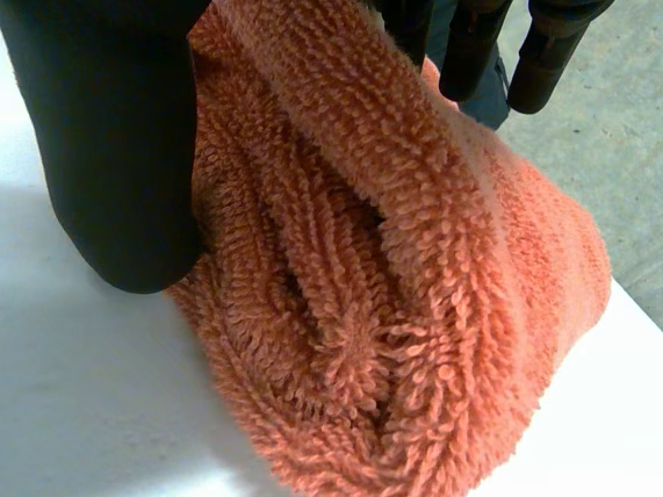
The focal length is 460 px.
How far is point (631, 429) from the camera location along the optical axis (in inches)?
9.25

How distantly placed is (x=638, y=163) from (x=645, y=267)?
0.139 m

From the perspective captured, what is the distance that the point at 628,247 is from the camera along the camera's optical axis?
60.3cm

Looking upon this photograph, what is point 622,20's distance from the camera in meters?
0.642

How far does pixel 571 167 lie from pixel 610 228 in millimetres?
104

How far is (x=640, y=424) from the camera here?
0.249m

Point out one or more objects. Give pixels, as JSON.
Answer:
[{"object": "towel", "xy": [396, 315]}]

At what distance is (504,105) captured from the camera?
0.447m

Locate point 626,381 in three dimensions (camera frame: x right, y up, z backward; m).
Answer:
(0.184, -0.083, -0.288)

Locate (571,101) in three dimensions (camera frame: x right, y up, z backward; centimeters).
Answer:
(35.7, 21.8, -67.8)

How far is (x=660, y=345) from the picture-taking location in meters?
0.473

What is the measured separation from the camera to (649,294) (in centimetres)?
58.0

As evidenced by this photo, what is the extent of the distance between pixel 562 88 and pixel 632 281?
0.301m

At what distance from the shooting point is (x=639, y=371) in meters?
0.326
